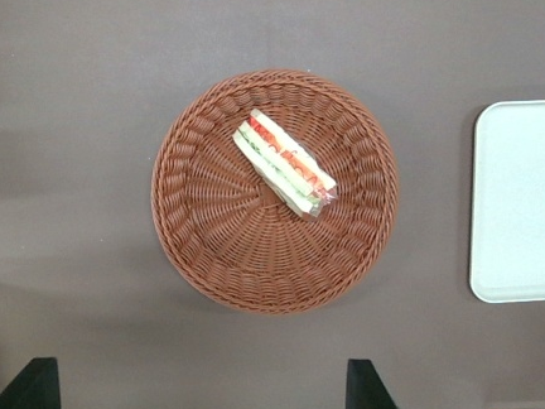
If the length of the sandwich near (284,163) is found by multiplying the length of the basket near (215,240) by some factor, would a factor bigger than 1 be wrong? Answer: yes
When carrying the basket near (215,240) past obstacles, does the arm need more clearance than with the sandwich near (284,163)? Answer: yes
